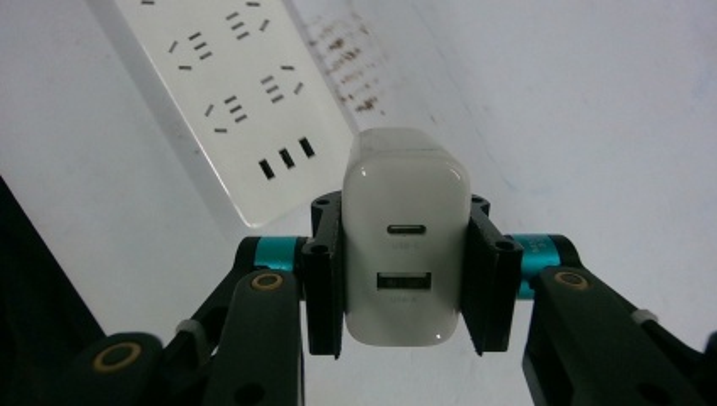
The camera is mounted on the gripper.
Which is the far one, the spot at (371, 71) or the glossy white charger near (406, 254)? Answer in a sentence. As for the spot at (371, 71) and the glossy white charger near (406, 254), the farther away is the spot at (371, 71).
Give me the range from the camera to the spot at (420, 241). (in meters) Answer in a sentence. From the lens, the spot at (420, 241) is about 0.090 m away.
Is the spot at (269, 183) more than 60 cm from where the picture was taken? no
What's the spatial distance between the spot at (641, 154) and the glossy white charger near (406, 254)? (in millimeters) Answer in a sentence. The vector from the spot at (641, 154) to the glossy white charger near (406, 254) has a length of 273 mm.
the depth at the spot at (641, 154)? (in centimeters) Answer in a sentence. The spot at (641, 154) sits 27.1 cm from the camera.
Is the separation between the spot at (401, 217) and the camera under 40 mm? no
